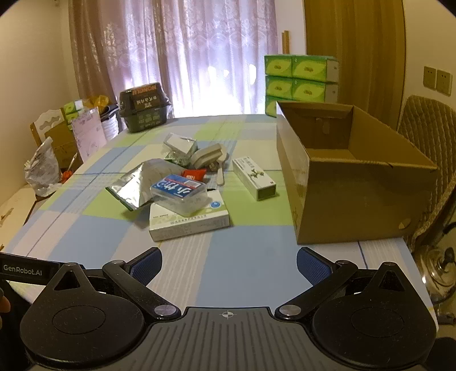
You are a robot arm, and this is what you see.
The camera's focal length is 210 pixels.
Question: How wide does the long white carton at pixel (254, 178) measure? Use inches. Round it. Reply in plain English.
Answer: To fit around the long white carton at pixel (254, 178), the fingers should spread 2 in.

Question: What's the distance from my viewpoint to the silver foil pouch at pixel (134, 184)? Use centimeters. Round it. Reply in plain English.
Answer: Seen from the camera, the silver foil pouch at pixel (134, 184) lies at a depth of 35 cm.

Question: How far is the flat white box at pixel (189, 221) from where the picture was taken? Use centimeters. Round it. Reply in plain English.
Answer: The distance between the lens and the flat white box at pixel (189, 221) is 31 cm.

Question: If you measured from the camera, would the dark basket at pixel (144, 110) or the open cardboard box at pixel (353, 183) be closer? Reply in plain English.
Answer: Of the dark basket at pixel (144, 110) and the open cardboard box at pixel (353, 183), nearest the camera position is the open cardboard box.

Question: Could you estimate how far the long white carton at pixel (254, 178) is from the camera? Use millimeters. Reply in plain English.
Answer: In camera coordinates, the long white carton at pixel (254, 178) has a depth of 386 mm.

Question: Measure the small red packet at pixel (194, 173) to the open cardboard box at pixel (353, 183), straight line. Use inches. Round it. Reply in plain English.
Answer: Taking depth into account, the small red packet at pixel (194, 173) and the open cardboard box at pixel (353, 183) are 12 in apart.

